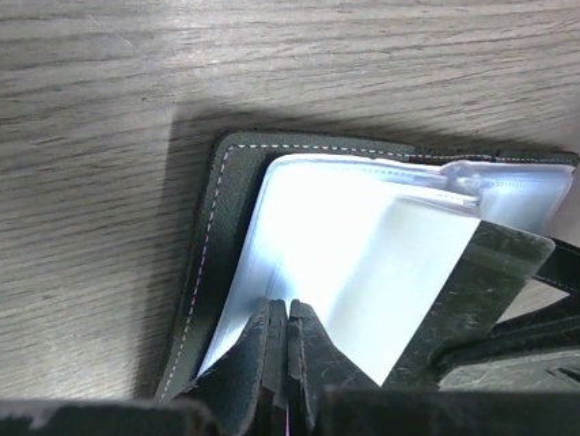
What's farther from the viewpoint: the point at column 238, row 408 or the card holder located at column 216, row 228? Reply in plain English.
=> Farther: the card holder located at column 216, row 228
What distance separates the point at column 48, row 279 from the camera? (in mm) Reply in plain English.
=> That's 115 millimeters.
What is the distance between the camera and the point at column 443, row 322? (in mm) Reply in plain English.
=> Roughly 168 millimeters from the viewpoint.
Am I right that the point at column 406, row 188 is closer to the camera than the point at column 23, row 289, or not?
=> No
